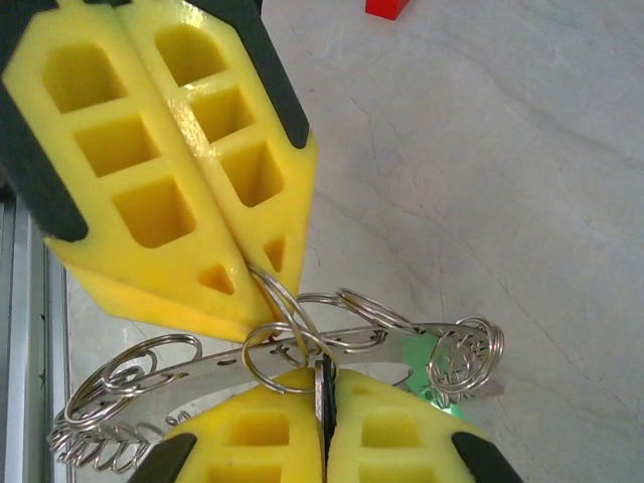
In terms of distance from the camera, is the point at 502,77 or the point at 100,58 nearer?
the point at 100,58

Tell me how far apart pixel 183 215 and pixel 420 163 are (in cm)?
24.5

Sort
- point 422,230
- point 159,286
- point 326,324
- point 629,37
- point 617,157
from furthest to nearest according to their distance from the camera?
1. point 629,37
2. point 617,157
3. point 422,230
4. point 326,324
5. point 159,286

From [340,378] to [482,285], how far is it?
182 mm

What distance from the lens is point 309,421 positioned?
0.222 ft

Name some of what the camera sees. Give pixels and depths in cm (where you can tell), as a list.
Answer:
- red brick (386, 7)
- thin flat key (320, 370): 7.8 cm
- keyring (281, 303)

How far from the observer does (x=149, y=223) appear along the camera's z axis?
0.225 ft

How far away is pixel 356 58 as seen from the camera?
34.9 cm

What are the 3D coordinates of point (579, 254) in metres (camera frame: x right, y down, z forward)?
(0.167, 0.007, 0.249)

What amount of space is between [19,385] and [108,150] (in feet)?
0.718

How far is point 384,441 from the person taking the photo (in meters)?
0.072

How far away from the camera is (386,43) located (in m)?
0.359

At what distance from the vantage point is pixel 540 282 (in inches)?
9.45

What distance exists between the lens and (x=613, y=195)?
27.1cm

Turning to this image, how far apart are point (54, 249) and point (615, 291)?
284 millimetres

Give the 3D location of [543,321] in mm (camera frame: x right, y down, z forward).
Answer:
(131, 46, 228)

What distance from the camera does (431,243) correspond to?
25.5 cm

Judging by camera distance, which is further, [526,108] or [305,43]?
[305,43]
